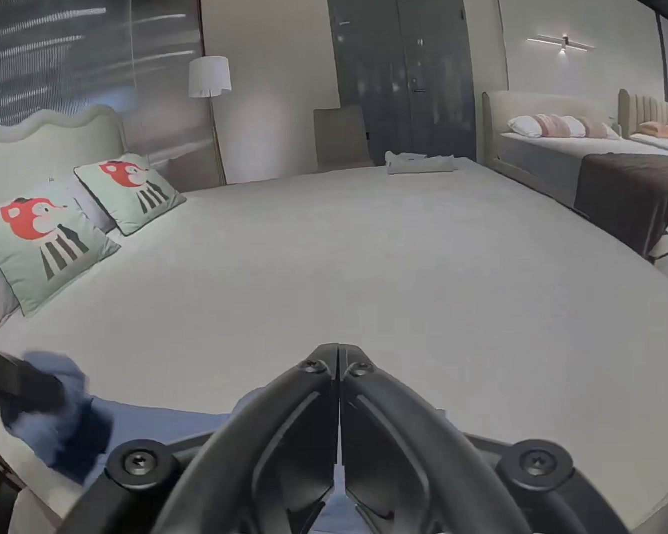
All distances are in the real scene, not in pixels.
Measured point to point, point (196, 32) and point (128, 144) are 173.1 cm apart.
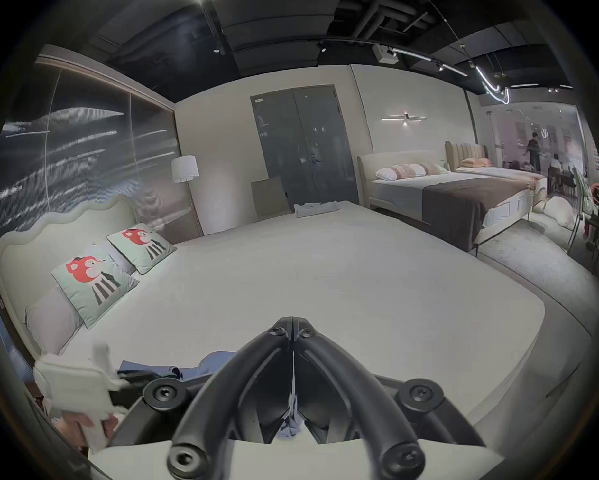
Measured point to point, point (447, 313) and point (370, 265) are 26.8 cm apart.
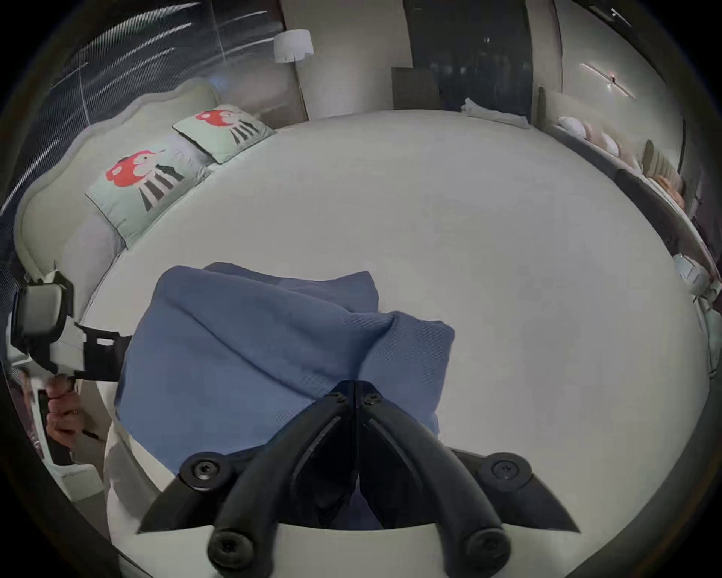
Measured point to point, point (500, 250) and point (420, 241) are 7.6 cm apart.
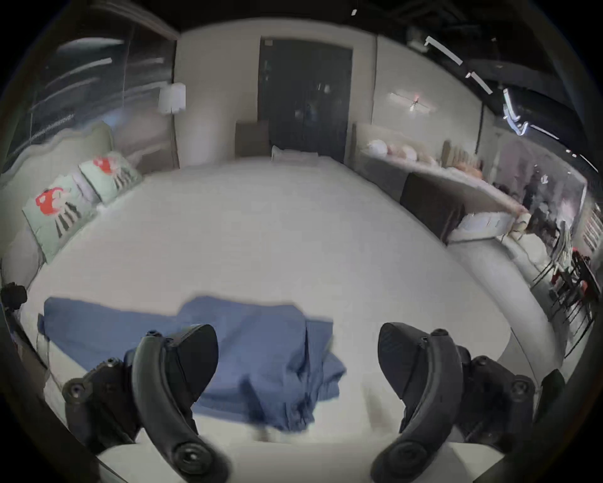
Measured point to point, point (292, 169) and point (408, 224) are 66.5 cm apart.
